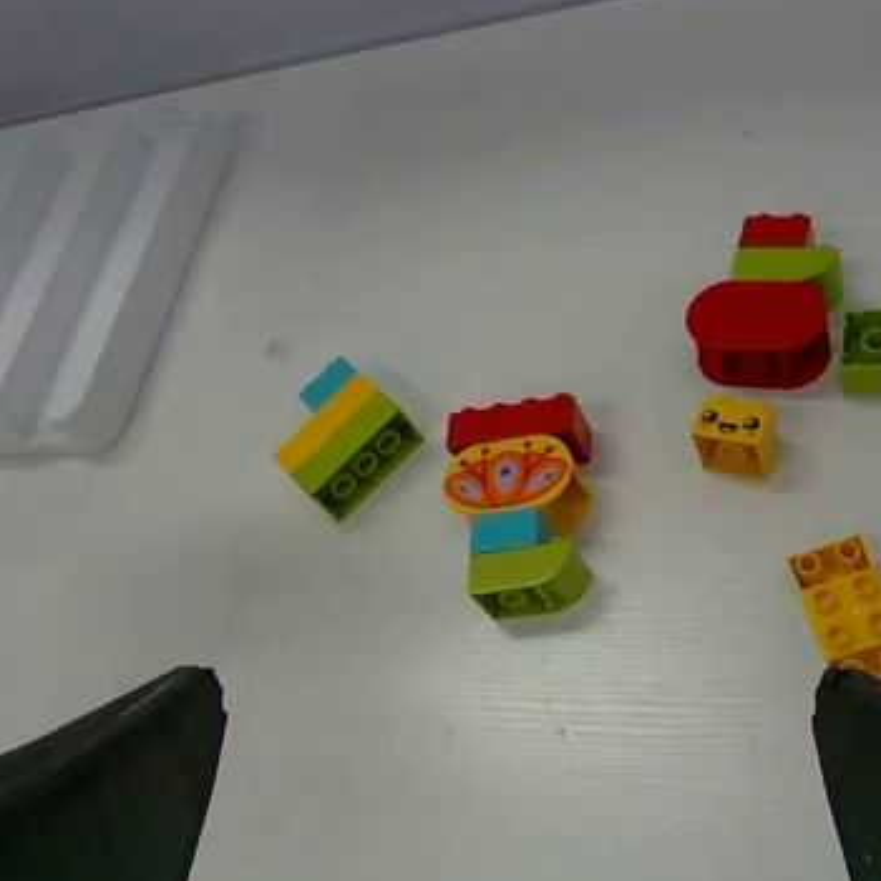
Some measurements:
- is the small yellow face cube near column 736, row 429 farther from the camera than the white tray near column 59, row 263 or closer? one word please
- Closer
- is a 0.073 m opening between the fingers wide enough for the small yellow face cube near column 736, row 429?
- Yes
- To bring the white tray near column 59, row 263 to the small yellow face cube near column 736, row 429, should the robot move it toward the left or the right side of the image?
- Right
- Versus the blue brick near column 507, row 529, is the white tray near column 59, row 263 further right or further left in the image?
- Left
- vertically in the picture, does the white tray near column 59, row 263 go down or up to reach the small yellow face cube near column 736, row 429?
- Down
